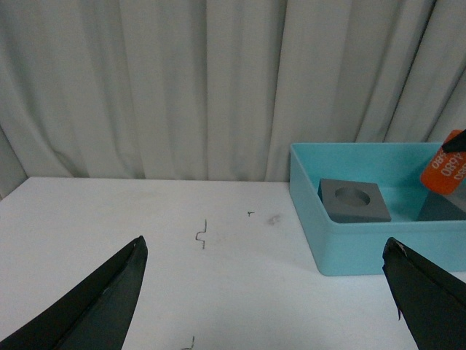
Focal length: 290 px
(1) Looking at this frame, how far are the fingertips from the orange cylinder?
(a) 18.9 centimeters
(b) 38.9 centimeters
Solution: (b)
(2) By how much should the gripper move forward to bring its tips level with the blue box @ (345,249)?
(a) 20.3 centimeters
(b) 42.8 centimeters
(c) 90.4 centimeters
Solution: (a)
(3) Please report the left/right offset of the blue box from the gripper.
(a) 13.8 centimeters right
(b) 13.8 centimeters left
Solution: (a)
